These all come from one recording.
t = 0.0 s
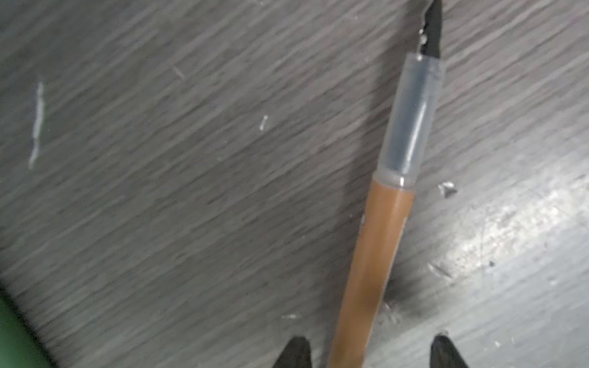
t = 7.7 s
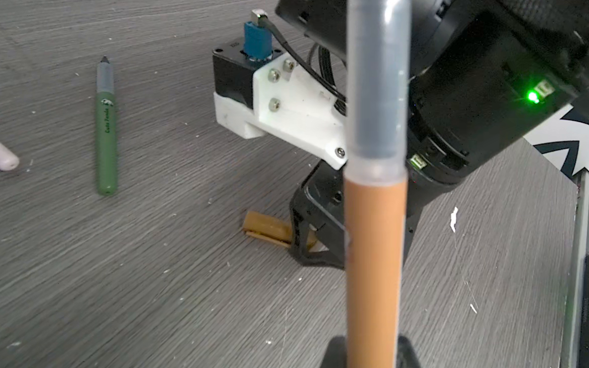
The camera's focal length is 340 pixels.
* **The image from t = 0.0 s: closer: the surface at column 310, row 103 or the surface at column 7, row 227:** the surface at column 310, row 103
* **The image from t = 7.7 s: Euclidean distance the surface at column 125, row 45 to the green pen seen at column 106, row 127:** 10.2 centimetres
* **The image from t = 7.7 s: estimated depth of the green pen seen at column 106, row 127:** 27.3 centimetres
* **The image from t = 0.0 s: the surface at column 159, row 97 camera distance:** 9.7 centimetres
